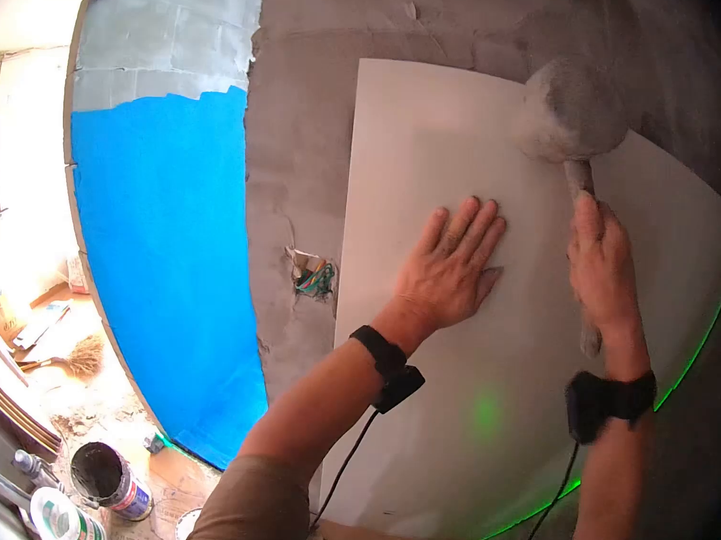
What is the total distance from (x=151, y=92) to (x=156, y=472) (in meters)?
1.699

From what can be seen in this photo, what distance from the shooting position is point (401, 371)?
32.2 cm

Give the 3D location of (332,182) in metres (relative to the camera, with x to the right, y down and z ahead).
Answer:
(-0.036, -0.113, 0.367)

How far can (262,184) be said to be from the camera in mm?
389

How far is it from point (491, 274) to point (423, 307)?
3.75 inches

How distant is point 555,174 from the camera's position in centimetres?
27.5

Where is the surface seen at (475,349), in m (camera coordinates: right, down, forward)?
(0.171, 0.117, 0.401)

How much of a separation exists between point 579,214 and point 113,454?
1653 millimetres

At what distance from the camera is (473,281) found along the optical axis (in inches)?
13.05

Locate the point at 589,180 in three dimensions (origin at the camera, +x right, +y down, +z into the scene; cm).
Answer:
(20.8, -7.8, 19.4)

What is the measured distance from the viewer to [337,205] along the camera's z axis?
381 millimetres

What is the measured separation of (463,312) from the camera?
1.119ft

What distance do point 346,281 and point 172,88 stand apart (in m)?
1.017

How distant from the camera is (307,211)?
0.392 meters

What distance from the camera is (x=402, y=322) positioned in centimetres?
34.0

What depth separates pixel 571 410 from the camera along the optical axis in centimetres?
19.9
